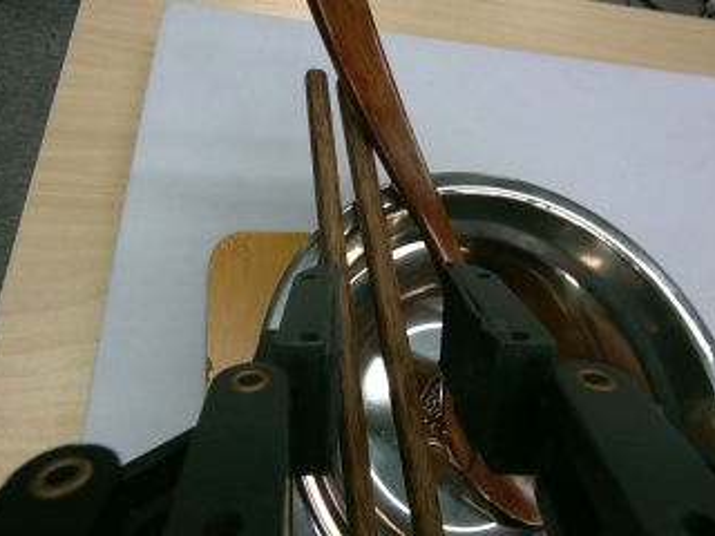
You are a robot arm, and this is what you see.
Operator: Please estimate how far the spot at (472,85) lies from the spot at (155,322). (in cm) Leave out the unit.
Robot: 19
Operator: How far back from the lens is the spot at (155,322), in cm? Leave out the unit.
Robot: 16
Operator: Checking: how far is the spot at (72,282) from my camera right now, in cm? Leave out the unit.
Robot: 18
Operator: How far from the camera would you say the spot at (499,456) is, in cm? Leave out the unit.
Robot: 8
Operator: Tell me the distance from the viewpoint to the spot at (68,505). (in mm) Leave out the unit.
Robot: 52
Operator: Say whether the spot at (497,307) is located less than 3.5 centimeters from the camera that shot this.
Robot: No.
